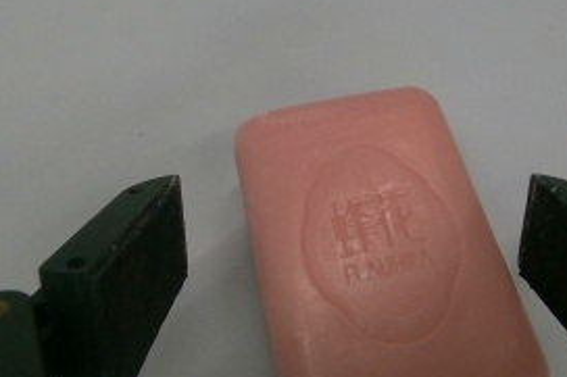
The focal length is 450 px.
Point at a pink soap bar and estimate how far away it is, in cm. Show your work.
Pixel: (403, 340)
Edge pixels: (260, 289), (494, 246)
Apparent span = sqrt((494 - 260)^2 + (289 - 246)^2) = 238 px
Actual span ≈ 5.0 cm
Distance from the camera = focal length * actual span / apparent span = 450 * 5.0 / 238 = 9.5 cm
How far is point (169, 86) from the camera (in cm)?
14.6
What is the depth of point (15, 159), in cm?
13.4
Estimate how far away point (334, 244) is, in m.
0.094
